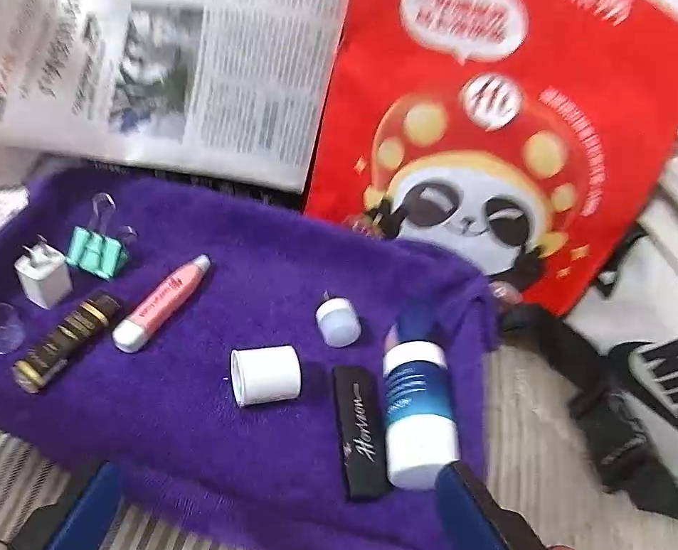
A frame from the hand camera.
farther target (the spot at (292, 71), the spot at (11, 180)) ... the spot at (11, 180)
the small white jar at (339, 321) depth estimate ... 0.26m
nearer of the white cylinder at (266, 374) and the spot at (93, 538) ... the spot at (93, 538)
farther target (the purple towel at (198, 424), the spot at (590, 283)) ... the spot at (590, 283)
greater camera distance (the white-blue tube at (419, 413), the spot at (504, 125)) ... the spot at (504, 125)
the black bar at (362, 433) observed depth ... 0.22m
